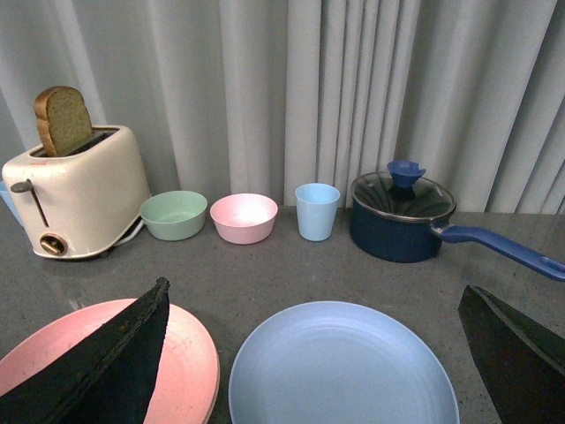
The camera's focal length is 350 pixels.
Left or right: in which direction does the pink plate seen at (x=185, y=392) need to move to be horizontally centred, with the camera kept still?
right
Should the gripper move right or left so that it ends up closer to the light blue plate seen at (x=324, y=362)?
right
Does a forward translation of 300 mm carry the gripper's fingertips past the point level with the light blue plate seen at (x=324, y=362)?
Yep
